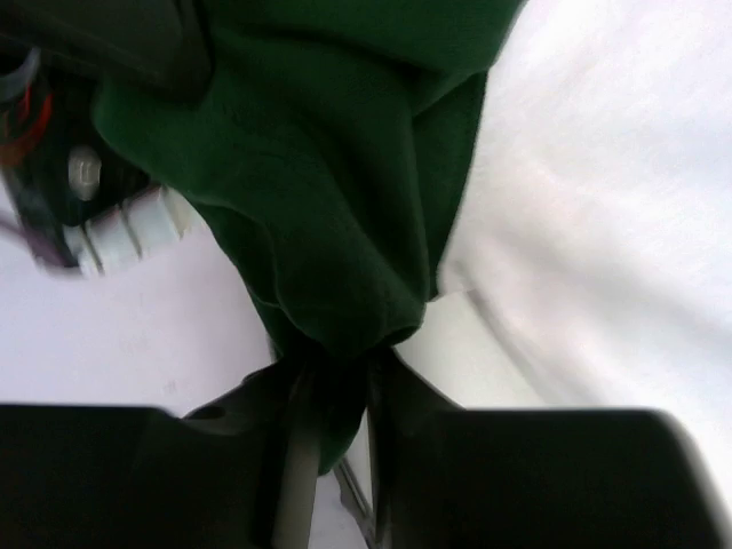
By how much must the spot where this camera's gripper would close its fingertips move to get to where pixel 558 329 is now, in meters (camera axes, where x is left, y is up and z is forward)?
(-0.087, -0.004, 0.038)

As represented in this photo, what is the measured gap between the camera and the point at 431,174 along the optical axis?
15.2 cm

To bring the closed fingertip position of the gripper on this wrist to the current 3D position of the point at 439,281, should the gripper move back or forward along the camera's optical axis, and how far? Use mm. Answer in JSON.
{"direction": "forward", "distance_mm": 47}

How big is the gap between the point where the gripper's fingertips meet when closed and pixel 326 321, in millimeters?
37

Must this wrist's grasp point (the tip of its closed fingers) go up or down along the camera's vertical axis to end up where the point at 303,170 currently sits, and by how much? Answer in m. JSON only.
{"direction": "up", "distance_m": 0.044}

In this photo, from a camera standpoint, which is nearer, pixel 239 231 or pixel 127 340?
pixel 239 231

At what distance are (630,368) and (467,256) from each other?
8.1 cm

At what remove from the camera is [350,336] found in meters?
0.115

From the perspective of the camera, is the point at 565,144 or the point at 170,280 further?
the point at 170,280

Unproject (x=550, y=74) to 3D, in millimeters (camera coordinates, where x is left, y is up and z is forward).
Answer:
(-69, 78, 167)

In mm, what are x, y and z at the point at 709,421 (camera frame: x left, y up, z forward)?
(-139, -57, 179)

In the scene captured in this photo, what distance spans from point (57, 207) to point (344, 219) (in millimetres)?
200

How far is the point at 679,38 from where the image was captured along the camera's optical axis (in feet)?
0.504

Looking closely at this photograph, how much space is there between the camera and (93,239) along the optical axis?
9.44 inches

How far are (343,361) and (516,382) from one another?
111 millimetres

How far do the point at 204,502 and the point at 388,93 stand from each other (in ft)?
0.349

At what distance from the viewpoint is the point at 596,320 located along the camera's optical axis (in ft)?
0.597

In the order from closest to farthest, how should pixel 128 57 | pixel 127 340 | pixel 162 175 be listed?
pixel 128 57, pixel 162 175, pixel 127 340

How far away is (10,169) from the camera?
0.238 m

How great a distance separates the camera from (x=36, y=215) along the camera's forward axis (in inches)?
9.45

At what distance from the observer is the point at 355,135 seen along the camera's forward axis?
0.117 meters

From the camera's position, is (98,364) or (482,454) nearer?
(482,454)

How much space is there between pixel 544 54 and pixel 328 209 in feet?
0.376

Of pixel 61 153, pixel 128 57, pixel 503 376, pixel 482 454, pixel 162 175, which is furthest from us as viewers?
pixel 61 153

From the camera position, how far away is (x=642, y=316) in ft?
0.580

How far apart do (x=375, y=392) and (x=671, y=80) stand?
0.158m

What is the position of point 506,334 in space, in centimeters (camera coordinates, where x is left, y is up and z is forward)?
(-6.1, -2.3, 19.4)
